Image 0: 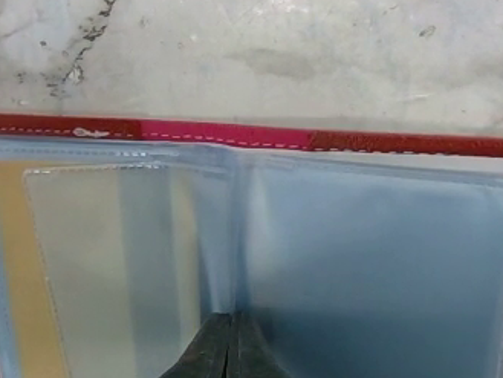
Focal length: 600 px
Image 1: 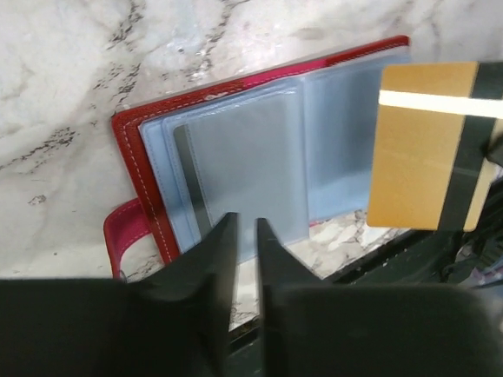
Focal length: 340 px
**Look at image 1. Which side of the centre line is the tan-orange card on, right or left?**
Right

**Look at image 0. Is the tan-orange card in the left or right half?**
Left

